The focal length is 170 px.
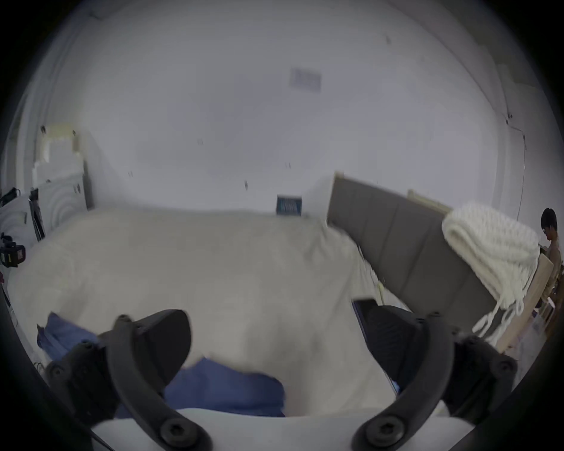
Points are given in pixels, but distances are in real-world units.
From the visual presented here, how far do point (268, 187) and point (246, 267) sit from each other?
684 millimetres

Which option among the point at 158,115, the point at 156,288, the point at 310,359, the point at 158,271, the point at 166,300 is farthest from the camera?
the point at 158,115

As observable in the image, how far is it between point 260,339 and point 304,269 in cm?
33.4

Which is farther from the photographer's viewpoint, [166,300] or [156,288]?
[156,288]

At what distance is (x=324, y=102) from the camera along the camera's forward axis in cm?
98.6

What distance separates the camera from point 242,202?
1166mm

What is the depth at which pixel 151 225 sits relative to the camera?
2.882 feet

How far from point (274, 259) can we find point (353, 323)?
398mm

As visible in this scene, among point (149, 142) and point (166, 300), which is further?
point (149, 142)

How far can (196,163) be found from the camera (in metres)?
1.037

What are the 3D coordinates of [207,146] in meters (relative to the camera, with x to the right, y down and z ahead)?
(-0.510, -0.541, 1.009)

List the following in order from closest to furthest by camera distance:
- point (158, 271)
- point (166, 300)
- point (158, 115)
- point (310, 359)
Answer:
point (310, 359)
point (166, 300)
point (158, 271)
point (158, 115)

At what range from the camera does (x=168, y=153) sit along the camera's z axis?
978 mm

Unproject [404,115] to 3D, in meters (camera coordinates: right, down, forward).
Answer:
(1.084, -0.977, 1.039)

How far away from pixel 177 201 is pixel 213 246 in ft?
2.116

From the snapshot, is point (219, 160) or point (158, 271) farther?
point (219, 160)

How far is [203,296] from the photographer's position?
44.7cm

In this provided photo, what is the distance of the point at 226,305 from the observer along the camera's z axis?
431 mm

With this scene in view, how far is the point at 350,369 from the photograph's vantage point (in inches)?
10.47

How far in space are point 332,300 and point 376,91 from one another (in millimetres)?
1539

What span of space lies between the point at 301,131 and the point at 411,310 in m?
1.155

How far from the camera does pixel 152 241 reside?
0.696m

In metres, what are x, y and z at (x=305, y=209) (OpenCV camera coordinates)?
(0.172, -0.121, 1.233)
